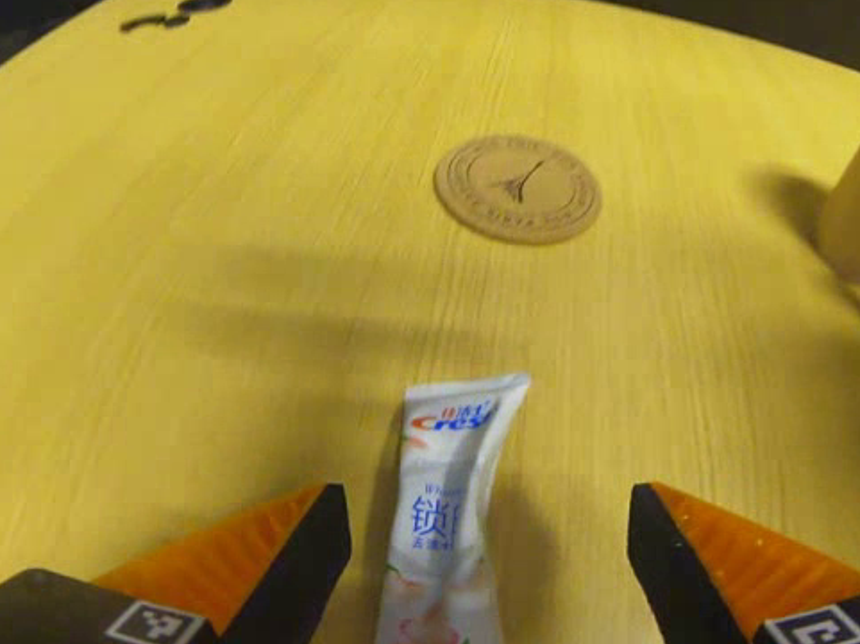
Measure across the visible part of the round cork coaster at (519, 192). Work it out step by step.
Physical span ≈ 8.9 cm
Edges: (437, 190), (598, 190)
Apparent span = 598 − 437 = 161 px
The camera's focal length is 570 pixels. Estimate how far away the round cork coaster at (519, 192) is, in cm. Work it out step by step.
Distance = focal length × physical span ÷ apparent span = 570 × 8.9 ÷ 161 = 31.5 cm
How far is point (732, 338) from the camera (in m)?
0.26
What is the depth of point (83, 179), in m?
0.26
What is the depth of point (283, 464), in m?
0.18
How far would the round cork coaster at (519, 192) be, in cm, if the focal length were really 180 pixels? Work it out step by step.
Distance = focal length × physical span ÷ apparent span = 180 × 8.9 ÷ 161 = 10.0 cm
